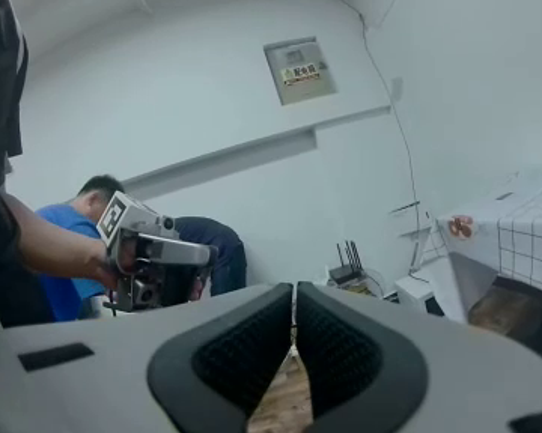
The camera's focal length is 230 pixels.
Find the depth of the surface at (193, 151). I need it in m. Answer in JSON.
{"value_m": 1.61}

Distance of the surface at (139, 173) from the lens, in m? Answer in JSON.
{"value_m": 1.63}

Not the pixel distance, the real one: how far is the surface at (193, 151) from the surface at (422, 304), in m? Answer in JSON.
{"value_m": 1.85}

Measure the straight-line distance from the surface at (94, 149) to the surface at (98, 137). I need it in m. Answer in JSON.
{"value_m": 0.11}

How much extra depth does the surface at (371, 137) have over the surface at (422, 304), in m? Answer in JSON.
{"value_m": 0.44}

